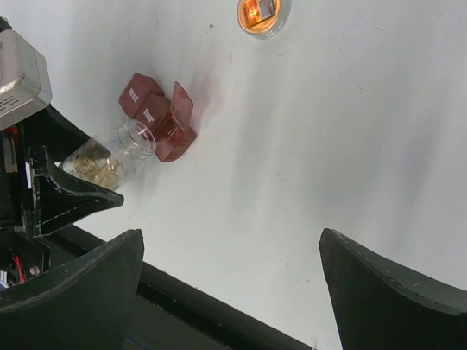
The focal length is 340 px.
lateral offset of the bottle at (107, 161) from the gripper fingers?

4.2 inches left, approximately.

Along the gripper's pointing direction, how far is the fingertip plane from the bottle at (107, 161)?

4.9 inches or so.

